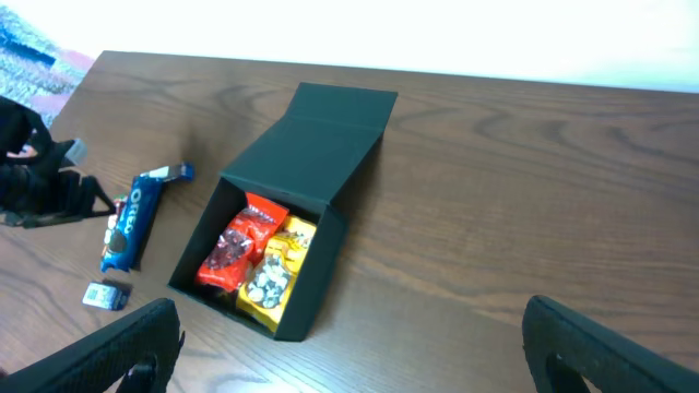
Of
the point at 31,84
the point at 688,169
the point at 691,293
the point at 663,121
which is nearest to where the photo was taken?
the point at 691,293

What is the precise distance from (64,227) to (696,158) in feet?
3.55

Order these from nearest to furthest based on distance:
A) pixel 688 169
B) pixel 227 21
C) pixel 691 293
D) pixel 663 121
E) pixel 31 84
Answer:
pixel 691 293, pixel 688 169, pixel 663 121, pixel 227 21, pixel 31 84

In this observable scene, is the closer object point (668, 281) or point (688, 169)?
point (668, 281)

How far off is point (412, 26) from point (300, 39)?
227 millimetres

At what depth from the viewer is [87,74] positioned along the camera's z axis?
969 millimetres

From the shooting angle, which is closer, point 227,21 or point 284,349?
point 284,349

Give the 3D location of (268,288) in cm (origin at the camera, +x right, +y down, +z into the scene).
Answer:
(-10.3, 12.4, 46.7)

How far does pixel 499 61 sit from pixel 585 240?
289mm

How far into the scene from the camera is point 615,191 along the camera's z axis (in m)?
0.44

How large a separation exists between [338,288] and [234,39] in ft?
1.87

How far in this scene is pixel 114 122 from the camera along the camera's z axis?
2.765ft

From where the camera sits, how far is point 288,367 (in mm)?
484

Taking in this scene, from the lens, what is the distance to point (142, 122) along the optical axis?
31.74 inches

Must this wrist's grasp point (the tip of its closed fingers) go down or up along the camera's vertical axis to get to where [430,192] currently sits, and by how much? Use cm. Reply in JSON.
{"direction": "up", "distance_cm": 3.8}

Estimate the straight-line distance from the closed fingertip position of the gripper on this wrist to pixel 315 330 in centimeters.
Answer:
42.7

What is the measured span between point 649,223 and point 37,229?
1103 mm

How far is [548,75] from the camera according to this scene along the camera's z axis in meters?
0.53

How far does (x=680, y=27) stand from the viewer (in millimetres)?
405

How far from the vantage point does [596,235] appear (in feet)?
1.40

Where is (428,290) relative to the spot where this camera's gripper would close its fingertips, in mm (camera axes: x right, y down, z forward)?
(108, 91, 368)

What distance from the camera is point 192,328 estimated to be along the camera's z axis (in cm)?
55.6

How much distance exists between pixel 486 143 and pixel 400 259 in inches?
8.34

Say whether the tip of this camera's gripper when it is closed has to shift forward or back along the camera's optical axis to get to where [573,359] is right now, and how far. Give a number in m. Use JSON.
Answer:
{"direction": "back", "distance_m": 0.020}

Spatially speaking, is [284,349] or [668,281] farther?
[284,349]

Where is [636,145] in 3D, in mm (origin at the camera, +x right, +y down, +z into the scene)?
(373, -63, 451)

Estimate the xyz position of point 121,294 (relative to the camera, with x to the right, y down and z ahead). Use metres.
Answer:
(-0.394, 0.175, 0.617)
